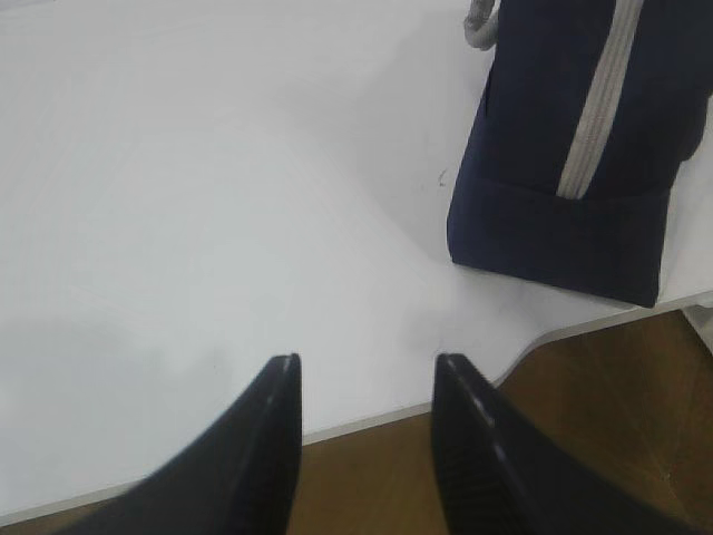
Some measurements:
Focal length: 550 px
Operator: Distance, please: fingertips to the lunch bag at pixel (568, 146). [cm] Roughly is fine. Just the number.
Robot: 21
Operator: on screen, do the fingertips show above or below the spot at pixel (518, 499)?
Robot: above
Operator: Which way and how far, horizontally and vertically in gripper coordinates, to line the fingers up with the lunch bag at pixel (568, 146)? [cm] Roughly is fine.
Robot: right by 10, up by 2
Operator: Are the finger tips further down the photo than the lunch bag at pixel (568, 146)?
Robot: yes
